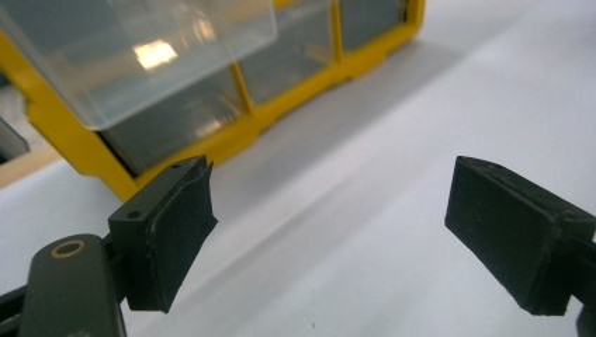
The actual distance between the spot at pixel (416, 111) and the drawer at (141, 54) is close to twenty-five centimetres.
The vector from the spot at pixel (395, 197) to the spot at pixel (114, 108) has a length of nineteen centimetres.
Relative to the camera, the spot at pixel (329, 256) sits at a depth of twenty-one centimetres.
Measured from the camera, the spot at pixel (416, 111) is thirty centimetres away.
